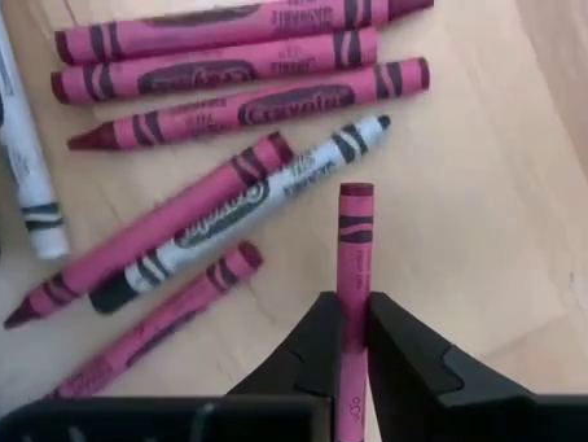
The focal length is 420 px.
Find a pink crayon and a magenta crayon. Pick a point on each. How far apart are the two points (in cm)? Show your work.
Pink crayon: at (341, 51), depth ≈ 10.0 cm
Magenta crayon: at (393, 79), depth ≈ 10.2 cm
Offset in the image plane ≈ 1.4 cm
Depth offset = 10.2 − 10.0 = 0.2 cm
Straight-line distance = √(offset in the image plane² + depth offset²) = √(1.4² + 0.2²) = 1.4 cm
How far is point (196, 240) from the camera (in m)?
0.107
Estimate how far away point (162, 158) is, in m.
0.109
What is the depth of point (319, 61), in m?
0.100
